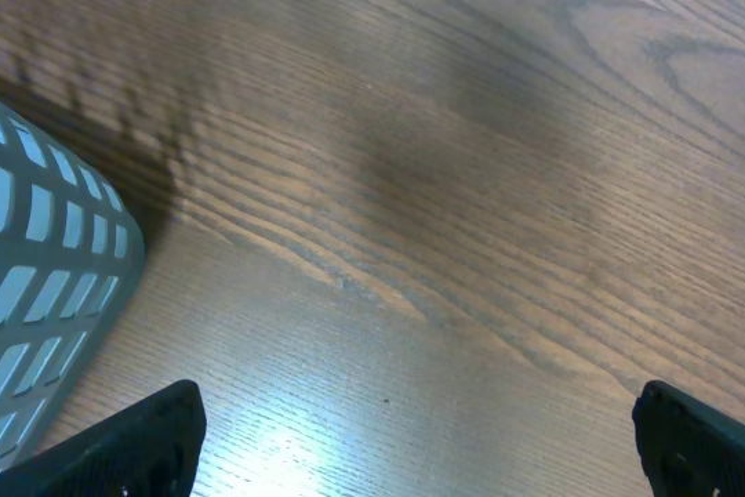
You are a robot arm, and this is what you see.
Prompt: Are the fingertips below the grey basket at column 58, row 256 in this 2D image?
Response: Yes.

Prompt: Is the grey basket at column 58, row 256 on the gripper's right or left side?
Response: Left.

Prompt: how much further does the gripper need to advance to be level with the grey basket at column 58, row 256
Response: 4 inches.

